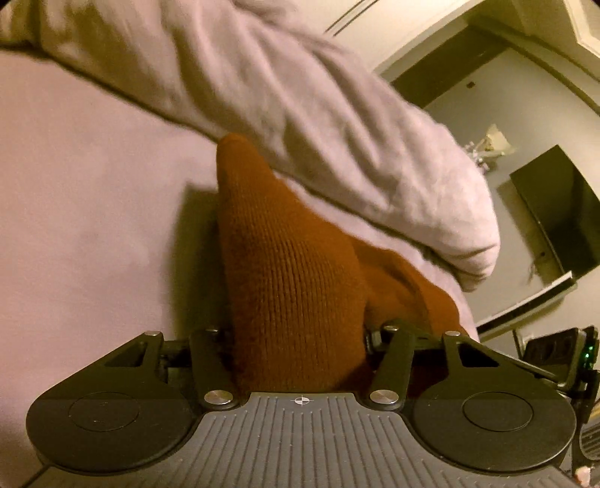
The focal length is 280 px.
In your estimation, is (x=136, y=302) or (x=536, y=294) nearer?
(x=136, y=302)

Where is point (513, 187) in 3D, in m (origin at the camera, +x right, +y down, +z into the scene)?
(1.623, -0.458, 1.677)

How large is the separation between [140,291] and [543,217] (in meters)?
2.17

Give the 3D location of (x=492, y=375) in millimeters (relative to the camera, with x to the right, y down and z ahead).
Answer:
(53, 36, 58)

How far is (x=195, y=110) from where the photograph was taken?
0.802 ft

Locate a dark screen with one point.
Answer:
(559, 218)

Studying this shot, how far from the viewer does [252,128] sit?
0.27 m

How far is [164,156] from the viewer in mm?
221

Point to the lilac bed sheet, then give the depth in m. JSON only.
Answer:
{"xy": [94, 233], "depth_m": 0.147}

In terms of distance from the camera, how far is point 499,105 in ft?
6.41

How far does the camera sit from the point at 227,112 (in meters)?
0.25

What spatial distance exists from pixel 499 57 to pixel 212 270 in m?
3.73

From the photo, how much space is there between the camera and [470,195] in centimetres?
47.9

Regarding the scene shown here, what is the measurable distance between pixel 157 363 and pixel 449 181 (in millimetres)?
493

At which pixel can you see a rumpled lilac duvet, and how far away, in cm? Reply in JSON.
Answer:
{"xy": [300, 94], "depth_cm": 29.0}

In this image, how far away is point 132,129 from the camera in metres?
0.21

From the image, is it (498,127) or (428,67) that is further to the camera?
(428,67)

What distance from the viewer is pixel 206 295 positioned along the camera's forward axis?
0.19 m

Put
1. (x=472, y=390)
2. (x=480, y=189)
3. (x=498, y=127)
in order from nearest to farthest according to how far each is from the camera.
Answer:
(x=472, y=390), (x=480, y=189), (x=498, y=127)

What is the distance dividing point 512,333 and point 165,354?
205.9 centimetres

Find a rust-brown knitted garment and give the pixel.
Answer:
(296, 285)
